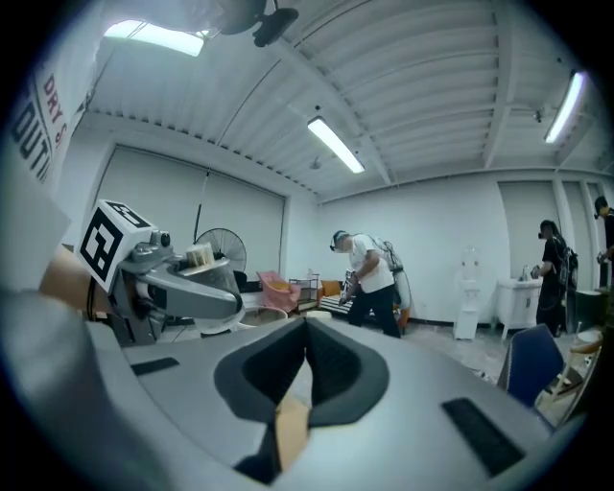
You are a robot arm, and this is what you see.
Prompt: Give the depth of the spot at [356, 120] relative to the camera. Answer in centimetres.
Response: 145.9

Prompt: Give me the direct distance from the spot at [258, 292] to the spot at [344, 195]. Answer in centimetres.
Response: 302.0

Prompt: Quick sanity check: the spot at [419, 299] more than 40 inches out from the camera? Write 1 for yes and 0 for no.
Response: 1

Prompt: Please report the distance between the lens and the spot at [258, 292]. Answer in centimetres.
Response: 285.6

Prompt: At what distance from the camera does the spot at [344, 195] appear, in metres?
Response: 3.398

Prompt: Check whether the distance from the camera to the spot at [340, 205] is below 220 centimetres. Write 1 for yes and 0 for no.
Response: 0

